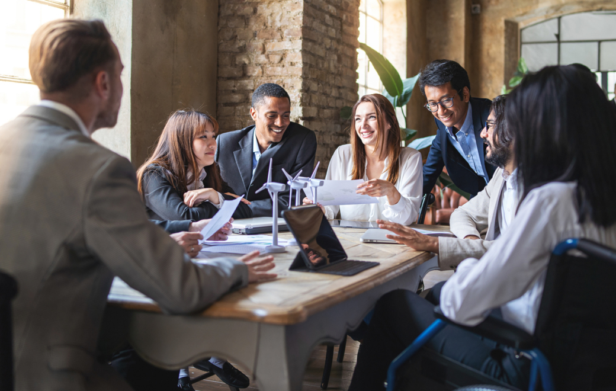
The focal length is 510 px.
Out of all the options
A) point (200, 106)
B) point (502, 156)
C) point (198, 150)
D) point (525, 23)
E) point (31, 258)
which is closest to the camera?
point (31, 258)

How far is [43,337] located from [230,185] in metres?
2.67

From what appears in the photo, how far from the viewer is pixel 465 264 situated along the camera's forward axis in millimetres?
1399

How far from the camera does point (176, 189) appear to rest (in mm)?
2582

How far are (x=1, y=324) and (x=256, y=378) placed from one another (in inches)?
20.2

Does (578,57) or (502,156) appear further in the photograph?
(578,57)

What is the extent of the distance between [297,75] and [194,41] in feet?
2.99

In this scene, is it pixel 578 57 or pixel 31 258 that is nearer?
pixel 31 258

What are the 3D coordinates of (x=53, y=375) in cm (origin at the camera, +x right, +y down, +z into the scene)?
(-53, 38, 107)

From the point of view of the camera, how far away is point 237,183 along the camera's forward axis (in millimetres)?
3674

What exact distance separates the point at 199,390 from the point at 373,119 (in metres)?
1.89

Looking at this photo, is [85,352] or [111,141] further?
[111,141]

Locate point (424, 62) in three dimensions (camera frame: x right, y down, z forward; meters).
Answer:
(1.81, -2.07, 7.87)

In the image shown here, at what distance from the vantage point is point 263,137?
3637 millimetres

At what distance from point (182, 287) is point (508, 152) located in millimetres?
1554

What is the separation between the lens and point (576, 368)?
115 cm

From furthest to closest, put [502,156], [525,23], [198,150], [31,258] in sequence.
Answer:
[525,23] → [198,150] → [502,156] → [31,258]

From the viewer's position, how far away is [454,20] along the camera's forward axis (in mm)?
7852

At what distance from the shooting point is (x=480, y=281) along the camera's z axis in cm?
120

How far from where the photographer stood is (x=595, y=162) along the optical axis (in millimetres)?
1184

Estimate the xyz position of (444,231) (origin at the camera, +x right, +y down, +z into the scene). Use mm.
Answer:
(691, 181, 2564)

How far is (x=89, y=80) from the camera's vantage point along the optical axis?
1171 millimetres

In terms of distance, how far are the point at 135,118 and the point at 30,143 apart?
2.66m
